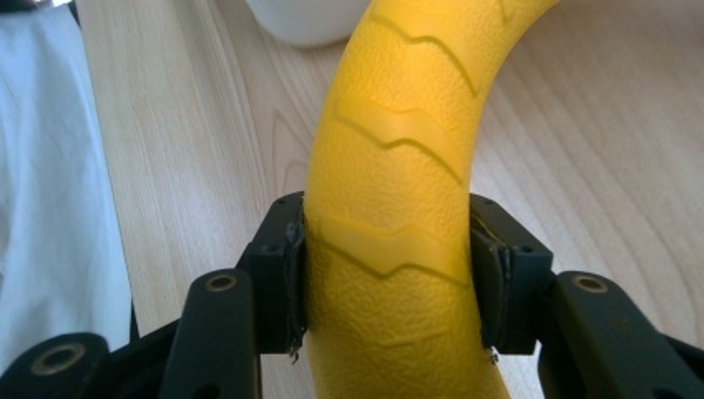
The spot at pixel x=105, y=288 has a depth from the camera of 9.8 inches.
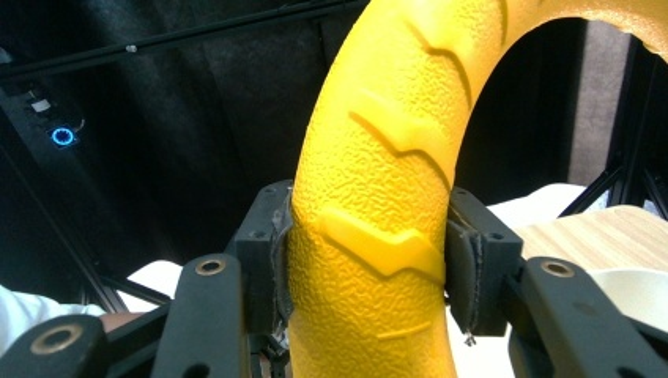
The spot at pixel x=572, y=260 has a depth from the camera of 18.1 inches.
